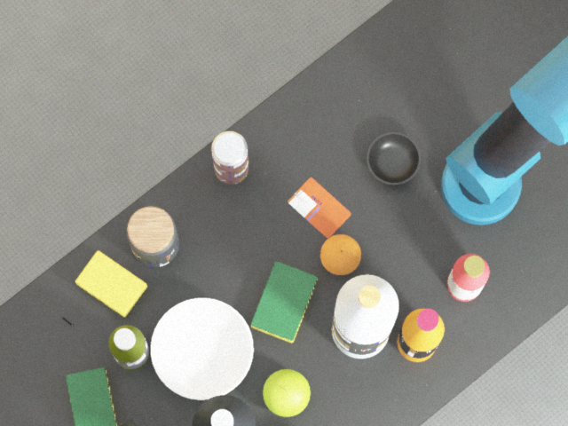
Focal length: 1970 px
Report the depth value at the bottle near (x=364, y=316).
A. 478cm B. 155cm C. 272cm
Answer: C.
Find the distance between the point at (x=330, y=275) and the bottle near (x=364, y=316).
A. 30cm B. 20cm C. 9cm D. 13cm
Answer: A.
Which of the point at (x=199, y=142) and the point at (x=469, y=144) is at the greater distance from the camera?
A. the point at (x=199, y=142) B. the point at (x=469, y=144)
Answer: A.
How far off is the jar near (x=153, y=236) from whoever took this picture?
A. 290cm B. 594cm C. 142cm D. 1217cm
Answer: A.
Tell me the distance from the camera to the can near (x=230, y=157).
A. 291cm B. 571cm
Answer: A.
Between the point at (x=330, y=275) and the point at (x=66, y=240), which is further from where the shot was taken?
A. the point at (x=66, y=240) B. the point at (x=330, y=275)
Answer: A.
